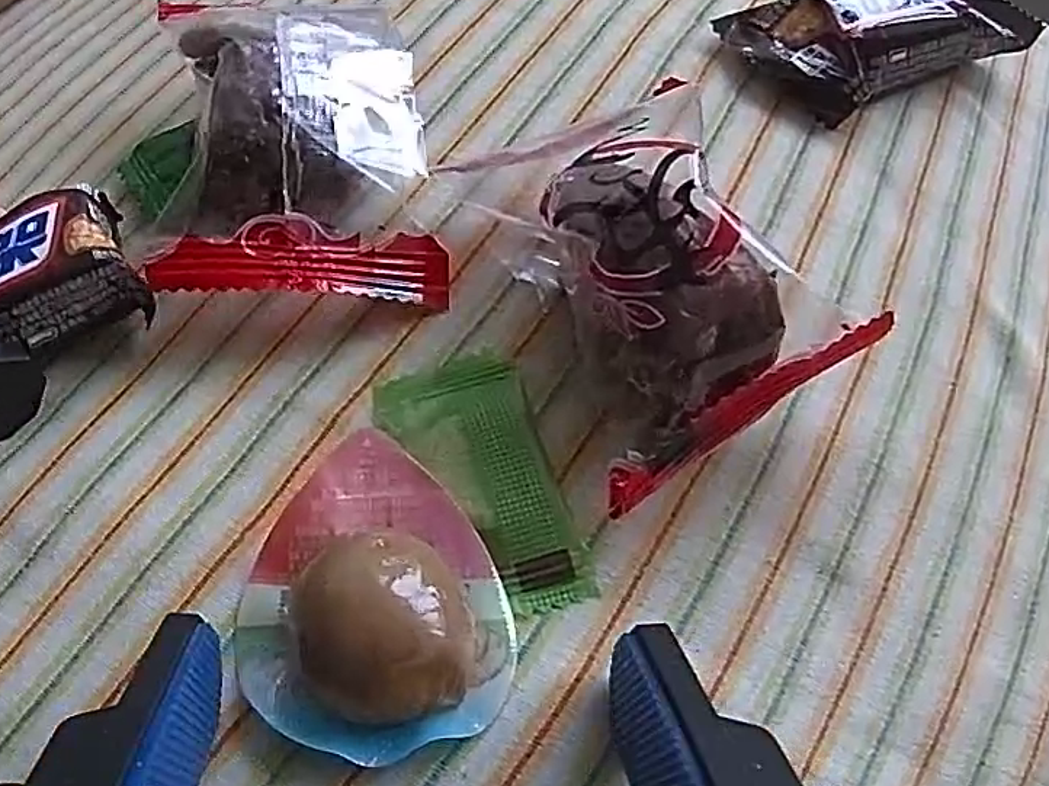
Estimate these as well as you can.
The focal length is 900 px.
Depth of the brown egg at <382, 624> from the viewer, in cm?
11.7
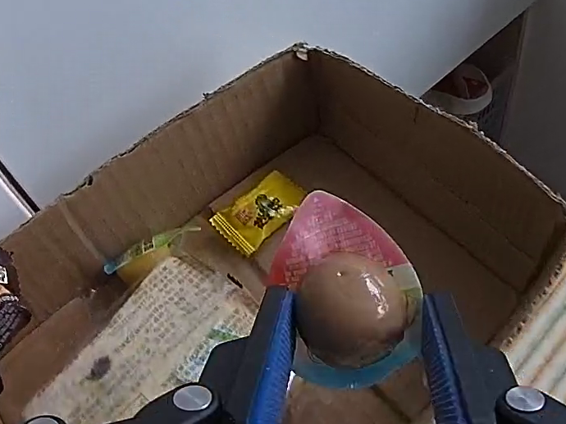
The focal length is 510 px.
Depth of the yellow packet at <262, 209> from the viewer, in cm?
24.5
